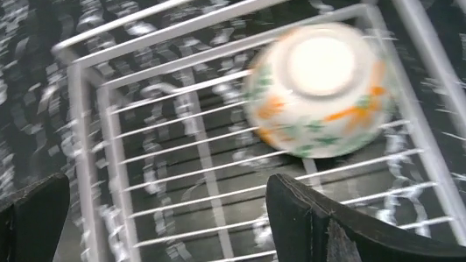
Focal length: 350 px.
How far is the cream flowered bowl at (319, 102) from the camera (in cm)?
26.4
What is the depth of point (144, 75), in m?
0.344
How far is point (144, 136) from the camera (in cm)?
38.3
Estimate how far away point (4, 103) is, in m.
0.451
